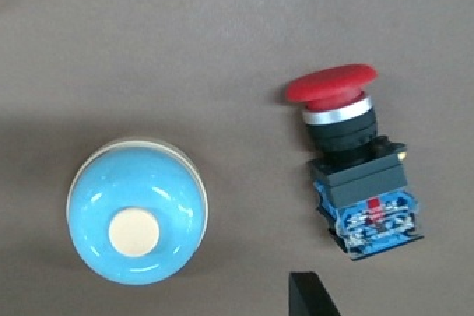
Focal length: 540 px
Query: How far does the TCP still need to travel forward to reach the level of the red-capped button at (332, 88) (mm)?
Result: 60 mm
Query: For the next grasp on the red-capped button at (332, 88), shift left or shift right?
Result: right
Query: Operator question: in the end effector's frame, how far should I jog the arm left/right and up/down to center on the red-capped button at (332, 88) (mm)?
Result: right by 79 mm and up by 53 mm
